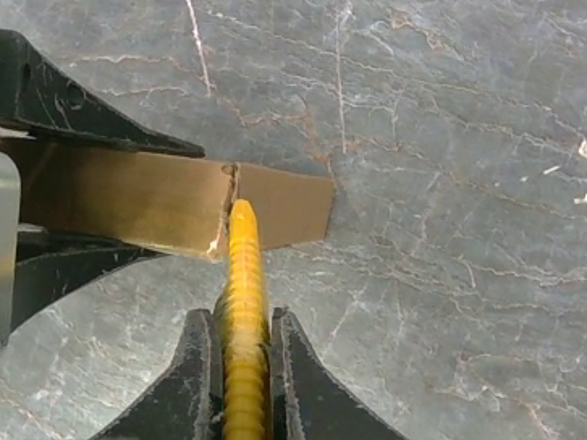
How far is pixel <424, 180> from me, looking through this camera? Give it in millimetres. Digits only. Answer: 329
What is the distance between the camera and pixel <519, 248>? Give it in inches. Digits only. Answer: 12.2
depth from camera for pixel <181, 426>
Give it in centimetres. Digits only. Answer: 8.3
